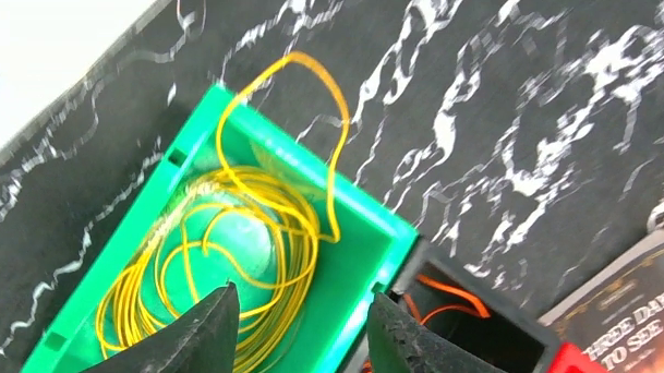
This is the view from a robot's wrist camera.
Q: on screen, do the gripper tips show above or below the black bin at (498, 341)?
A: above
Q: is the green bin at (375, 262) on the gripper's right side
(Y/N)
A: Y
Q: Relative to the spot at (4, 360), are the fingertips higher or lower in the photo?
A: higher
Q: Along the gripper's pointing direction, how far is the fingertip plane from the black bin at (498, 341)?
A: approximately 6.0 centimetres
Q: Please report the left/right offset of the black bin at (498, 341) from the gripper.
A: right by 12.4 centimetres
